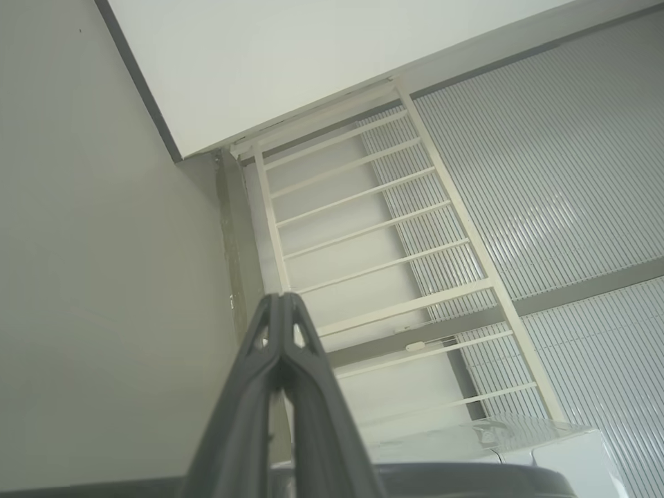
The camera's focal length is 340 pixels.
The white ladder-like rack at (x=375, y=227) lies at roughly 148 centimeters from the camera.
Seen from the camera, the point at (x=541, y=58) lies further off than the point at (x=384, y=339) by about 44 centimeters.
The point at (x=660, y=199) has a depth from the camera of 150 centimeters.
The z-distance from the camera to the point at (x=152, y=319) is 88 centimeters.
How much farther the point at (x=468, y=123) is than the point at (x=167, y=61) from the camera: 50 centimeters.
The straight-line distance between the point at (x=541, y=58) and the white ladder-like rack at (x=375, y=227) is 125 centimeters.
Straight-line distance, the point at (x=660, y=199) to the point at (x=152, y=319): 199 centimeters.
